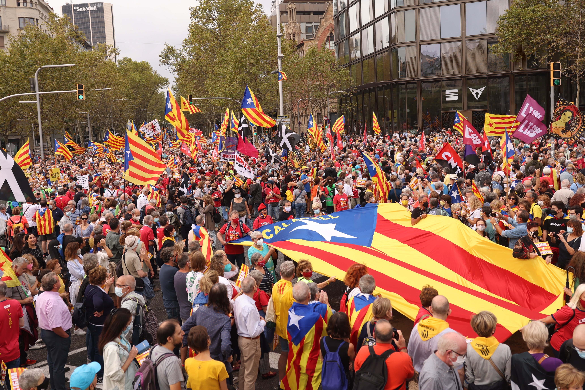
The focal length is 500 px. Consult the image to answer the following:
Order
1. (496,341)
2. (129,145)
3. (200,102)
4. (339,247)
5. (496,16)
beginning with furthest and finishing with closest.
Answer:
(200,102) > (496,16) > (129,145) > (339,247) > (496,341)

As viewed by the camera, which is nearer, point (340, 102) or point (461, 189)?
point (461, 189)

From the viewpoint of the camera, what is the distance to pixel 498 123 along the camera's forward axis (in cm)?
1780

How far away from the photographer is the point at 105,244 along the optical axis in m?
9.48

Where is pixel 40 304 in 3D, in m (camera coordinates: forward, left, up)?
(6.40, 3.17, -1.38)

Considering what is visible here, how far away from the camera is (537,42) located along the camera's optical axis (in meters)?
34.7

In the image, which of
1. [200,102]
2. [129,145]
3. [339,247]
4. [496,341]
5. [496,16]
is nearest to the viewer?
[496,341]

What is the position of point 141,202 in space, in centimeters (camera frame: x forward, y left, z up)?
(1349, 405, -19)

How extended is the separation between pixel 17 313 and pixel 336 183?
1049cm

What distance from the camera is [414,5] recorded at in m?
42.6

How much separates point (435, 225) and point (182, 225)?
762cm

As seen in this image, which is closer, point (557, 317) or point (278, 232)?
point (557, 317)

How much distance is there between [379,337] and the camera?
4.48 meters

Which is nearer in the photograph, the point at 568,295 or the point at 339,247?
the point at 568,295

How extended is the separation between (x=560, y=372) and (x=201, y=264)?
4.56 meters

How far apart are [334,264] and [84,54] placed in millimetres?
55962

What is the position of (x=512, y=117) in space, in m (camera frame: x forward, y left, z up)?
(17.67, -7.75, 2.75)

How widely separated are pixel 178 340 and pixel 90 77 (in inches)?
2352

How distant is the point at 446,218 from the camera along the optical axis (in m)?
8.11

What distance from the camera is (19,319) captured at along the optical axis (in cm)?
625

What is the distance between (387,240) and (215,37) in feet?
147

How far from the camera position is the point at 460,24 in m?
41.6

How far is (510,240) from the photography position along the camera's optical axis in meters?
8.45
